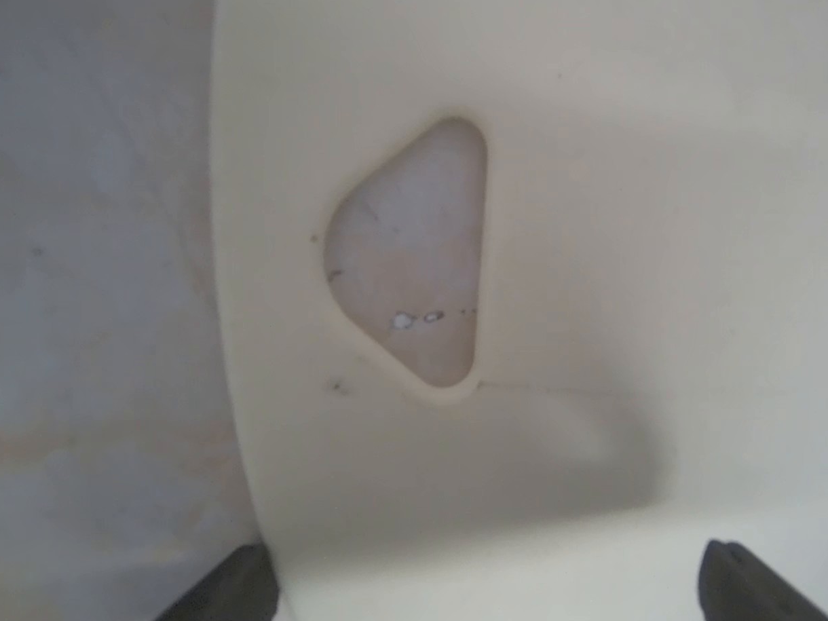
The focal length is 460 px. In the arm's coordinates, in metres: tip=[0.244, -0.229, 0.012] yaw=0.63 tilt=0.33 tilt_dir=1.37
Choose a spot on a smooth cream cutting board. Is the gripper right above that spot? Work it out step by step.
Smooth cream cutting board: pixel (779, 77)
Spot straight below the gripper: (469, 543)
Offset right in the picture ≈ 0.059 m
Offset up in the picture ≈ 0.086 m
Picture right, in the arm's axes = (cos(yaw), sin(yaw)) = (cos(0.63), sin(0.63)) = (0.808, 0.589)
Picture up, in the arm's axes = (-sin(yaw), cos(yaw)) = (-0.589, 0.808)
Move = offset right * picture right + offset up * picture up = 0.059 * (0.808, 0.589) + 0.086 * (-0.589, 0.808) = (-0.003, 0.104) m
Goal = tip + move = (0.244, -0.229) + (-0.003, 0.104) = (0.241, -0.125) m
Distance to move = sqrt((-0.003)^2 + 0.104^2) = 0.104 m
Lined up (within 0.02 m)? 0.104 >= 0.02, so no
